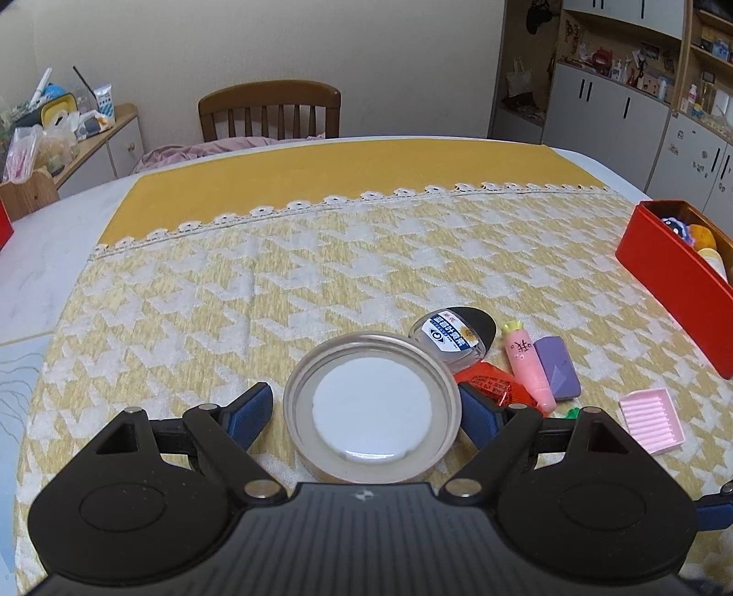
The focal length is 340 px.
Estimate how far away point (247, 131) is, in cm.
92.5
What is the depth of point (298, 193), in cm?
32.1
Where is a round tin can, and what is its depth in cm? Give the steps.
Position in the image: (372, 406)
Edges: (283, 407), (461, 407)
Apparent size = 461 − 283 = 178 px
True size ≈ 7.0 cm
Distance from the camera = focal length × true size ÷ apparent size = 340 × 7.0 ÷ 178 = 13.4 cm
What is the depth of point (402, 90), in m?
1.017
